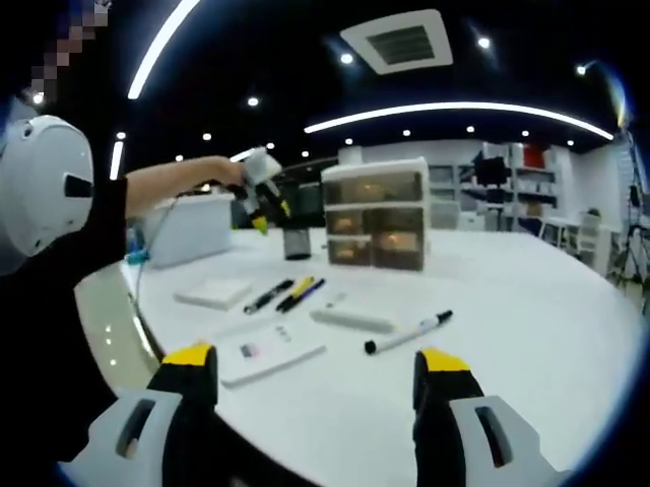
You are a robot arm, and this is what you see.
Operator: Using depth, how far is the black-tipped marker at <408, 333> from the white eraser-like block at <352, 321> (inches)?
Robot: 2.8 inches
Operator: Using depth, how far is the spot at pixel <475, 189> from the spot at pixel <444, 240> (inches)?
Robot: 178.1 inches
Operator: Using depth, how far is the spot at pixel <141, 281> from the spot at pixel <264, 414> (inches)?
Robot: 24.6 inches
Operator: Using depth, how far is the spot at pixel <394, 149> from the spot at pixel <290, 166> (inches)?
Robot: 110.3 inches
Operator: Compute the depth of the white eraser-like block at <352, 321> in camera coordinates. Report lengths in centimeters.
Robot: 25.0 centimeters
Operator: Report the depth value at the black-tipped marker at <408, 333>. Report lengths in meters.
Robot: 0.210 meters
